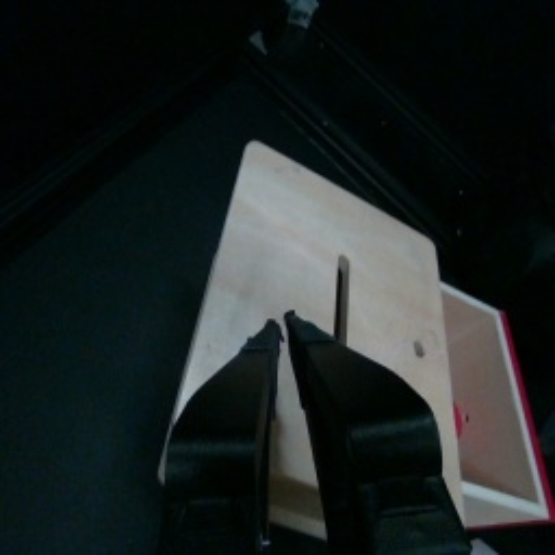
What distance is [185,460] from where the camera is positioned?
0.070 meters

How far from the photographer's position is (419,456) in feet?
0.233

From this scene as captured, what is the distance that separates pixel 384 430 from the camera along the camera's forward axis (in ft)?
0.236

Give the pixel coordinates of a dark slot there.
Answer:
(341, 295)

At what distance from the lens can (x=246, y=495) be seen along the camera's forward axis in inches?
2.74

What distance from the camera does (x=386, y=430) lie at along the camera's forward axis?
7.2 centimetres

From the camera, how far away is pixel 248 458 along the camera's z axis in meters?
0.070

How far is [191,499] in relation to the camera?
0.227 feet
